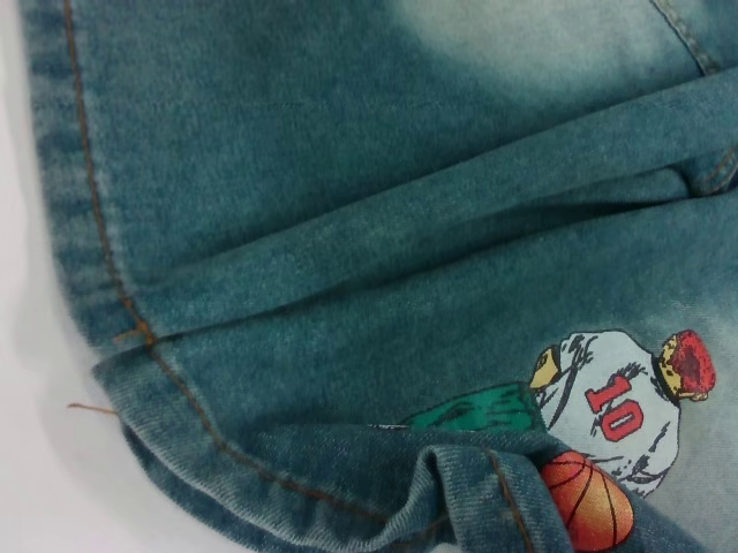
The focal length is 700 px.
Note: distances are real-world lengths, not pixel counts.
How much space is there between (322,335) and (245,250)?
1.34 inches

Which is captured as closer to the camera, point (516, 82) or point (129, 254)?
point (129, 254)

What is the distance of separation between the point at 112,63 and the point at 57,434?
109 mm

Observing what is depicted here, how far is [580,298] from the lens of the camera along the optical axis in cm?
25.1

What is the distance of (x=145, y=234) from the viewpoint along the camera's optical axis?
0.664ft

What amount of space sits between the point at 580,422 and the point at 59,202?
7.07 inches

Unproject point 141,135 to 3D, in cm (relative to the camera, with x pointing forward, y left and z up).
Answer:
(21.0, 6.5, 4.3)

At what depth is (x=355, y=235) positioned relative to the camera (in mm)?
207

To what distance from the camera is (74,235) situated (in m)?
0.196

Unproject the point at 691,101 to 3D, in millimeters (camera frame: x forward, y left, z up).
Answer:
(258, -120, 65)

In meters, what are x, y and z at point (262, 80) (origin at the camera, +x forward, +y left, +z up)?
(0.228, 0.032, 0.065)

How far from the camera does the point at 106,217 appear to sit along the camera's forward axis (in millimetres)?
200

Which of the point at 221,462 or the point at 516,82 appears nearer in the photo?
the point at 221,462

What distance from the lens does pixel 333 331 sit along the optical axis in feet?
0.686

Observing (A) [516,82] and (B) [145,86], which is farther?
(A) [516,82]

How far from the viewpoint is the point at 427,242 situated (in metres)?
0.222

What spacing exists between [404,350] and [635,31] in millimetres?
178

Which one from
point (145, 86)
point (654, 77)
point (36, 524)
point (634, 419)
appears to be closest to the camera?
point (36, 524)

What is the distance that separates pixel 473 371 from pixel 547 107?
109 millimetres

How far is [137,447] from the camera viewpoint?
18.9 centimetres

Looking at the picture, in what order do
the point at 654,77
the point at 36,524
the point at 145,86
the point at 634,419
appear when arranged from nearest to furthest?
1. the point at 36,524
2. the point at 145,86
3. the point at 634,419
4. the point at 654,77

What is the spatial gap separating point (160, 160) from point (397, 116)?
83mm

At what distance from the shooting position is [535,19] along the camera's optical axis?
0.278 meters
